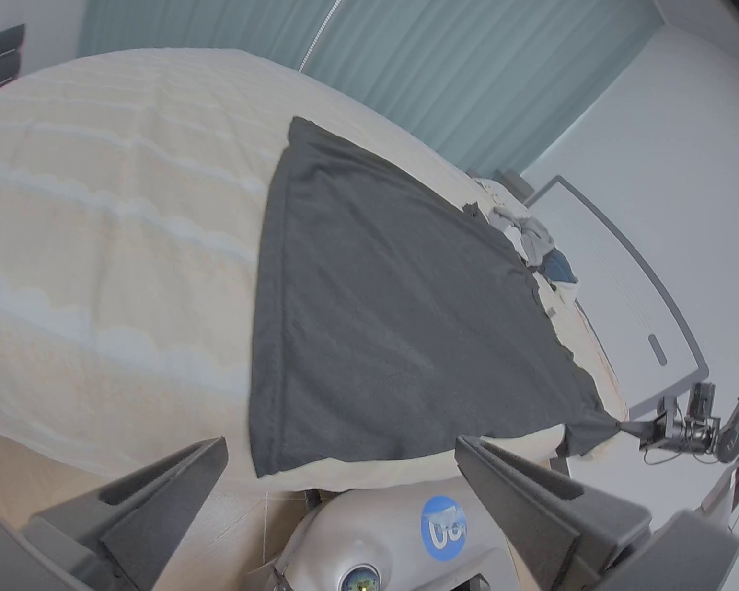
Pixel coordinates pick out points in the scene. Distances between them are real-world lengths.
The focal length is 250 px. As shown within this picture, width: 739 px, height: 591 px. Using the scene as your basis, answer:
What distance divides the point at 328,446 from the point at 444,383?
0.320ft

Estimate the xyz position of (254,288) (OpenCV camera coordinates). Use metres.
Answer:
(-0.062, -0.005, 0.126)

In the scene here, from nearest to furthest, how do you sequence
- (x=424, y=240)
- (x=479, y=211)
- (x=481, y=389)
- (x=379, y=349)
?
(x=379, y=349) → (x=481, y=389) → (x=424, y=240) → (x=479, y=211)

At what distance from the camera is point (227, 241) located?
5.28 inches

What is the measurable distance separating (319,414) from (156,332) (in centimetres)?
8.3

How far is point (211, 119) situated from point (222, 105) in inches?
2.86

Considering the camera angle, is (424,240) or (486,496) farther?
(424,240)

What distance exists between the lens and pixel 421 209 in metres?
0.361

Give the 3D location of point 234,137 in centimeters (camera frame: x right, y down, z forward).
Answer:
(-13.4, -16.7, 21.3)

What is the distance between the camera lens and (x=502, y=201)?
137.9 cm

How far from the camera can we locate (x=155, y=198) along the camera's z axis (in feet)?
0.387

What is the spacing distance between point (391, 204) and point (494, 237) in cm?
34.4

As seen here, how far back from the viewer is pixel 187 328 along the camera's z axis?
93 mm

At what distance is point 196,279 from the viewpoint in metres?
0.108

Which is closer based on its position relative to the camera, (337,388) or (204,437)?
(204,437)

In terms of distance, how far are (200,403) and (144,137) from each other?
0.225 m

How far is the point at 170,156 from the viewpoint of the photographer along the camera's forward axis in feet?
0.480

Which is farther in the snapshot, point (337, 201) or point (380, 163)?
point (380, 163)

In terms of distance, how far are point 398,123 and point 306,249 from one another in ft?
5.656

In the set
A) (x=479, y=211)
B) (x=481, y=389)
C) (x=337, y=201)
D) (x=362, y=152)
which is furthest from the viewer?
(x=479, y=211)

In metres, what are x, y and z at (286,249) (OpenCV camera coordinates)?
(-0.052, -0.030, 0.153)

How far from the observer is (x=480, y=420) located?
0.173 m

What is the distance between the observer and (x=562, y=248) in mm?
1377
